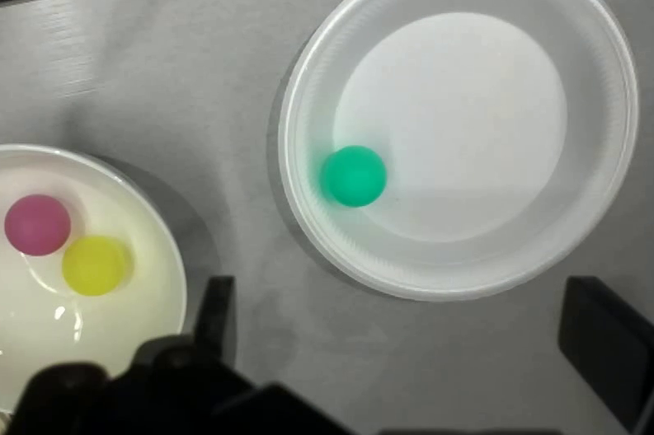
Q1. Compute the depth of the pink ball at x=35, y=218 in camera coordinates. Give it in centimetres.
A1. roughly 37.3 centimetres

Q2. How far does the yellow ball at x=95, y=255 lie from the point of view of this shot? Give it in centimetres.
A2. roughly 39.0 centimetres

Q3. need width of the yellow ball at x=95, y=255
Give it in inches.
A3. roughly 1.6 inches

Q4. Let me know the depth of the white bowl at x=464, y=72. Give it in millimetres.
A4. roughly 389 millimetres

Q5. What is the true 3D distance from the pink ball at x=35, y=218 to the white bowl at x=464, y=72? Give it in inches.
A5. roughly 11.2 inches

